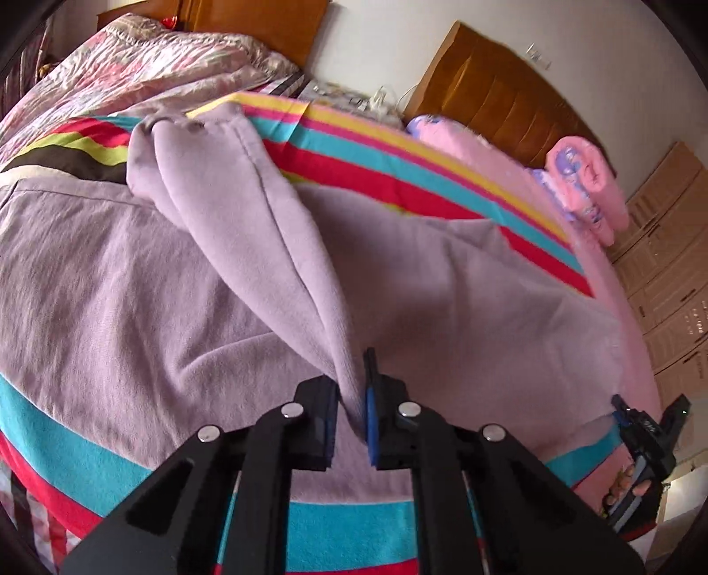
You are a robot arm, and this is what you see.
Which one is closer up, the lilac knit pants @ x=133, y=288 or the spot at pixel x=168, y=147? the lilac knit pants @ x=133, y=288
Which one is closer up, the brown wooden headboard @ x=500, y=102 or the spot at pixel x=383, y=162? the spot at pixel x=383, y=162
Which one is closer up, the spot at pixel x=490, y=490 or the spot at pixel x=226, y=304? the spot at pixel x=490, y=490
Which one is closer up, the spot at pixel x=435, y=348 or the spot at pixel x=328, y=271? the spot at pixel x=328, y=271
For the log: distance between the lilac knit pants @ x=133, y=288 and the brown wooden headboard @ x=500, y=102? 162.3 cm
Tell me the distance from the viewpoint to the spot at pixel x=492, y=103. 104.5 cm
